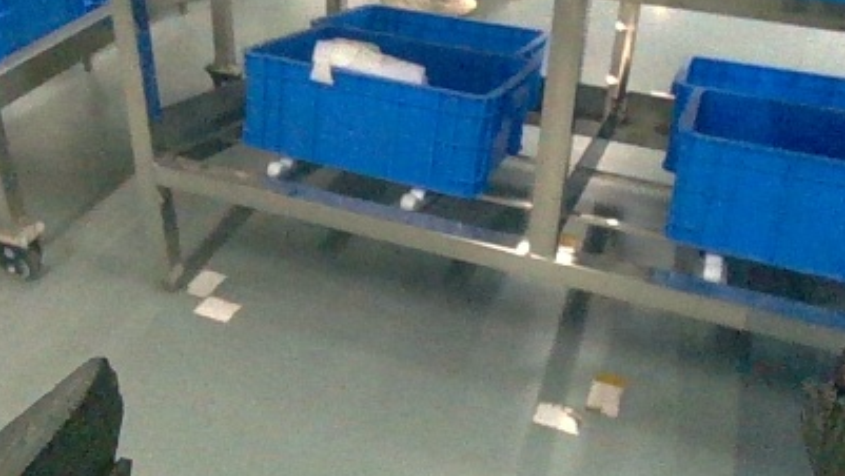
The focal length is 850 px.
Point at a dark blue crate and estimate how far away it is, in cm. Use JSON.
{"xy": [435, 135], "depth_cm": 129.7}
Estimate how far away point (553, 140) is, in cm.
109.1
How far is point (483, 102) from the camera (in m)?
1.255
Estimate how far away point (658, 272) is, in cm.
115.4
